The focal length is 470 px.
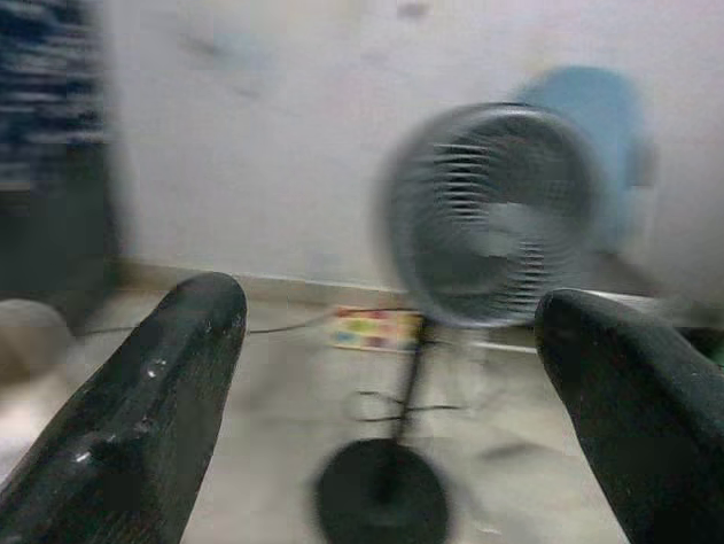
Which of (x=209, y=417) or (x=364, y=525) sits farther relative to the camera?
(x=364, y=525)

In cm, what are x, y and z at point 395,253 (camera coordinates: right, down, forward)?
(3.8, -2.1, 52.6)

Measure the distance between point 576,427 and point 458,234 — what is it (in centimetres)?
45.7

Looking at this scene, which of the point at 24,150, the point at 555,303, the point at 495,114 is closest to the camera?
the point at 555,303

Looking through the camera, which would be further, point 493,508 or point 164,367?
point 493,508

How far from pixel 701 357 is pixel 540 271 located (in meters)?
0.526

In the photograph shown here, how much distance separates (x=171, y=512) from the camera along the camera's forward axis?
2.64 inches

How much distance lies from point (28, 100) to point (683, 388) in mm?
1016

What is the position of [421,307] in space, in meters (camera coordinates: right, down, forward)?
(0.071, 0.042, 0.554)

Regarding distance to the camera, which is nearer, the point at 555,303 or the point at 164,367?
the point at 164,367

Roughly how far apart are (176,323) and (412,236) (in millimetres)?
465

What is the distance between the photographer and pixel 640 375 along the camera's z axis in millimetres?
67

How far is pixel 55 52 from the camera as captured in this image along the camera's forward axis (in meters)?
0.868

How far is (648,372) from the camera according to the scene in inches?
2.60

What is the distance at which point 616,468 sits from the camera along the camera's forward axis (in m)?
0.073

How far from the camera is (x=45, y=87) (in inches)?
34.04

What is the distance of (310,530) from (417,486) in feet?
0.739

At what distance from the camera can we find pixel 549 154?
513 millimetres

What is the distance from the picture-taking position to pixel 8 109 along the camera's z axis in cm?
76.1

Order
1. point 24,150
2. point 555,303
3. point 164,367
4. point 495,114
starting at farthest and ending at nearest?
point 24,150 > point 495,114 > point 555,303 > point 164,367

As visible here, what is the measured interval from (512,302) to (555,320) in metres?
0.500

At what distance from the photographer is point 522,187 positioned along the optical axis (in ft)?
1.715

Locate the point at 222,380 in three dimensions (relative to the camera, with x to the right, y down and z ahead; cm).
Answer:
(-2.6, 2.0, 8.6)
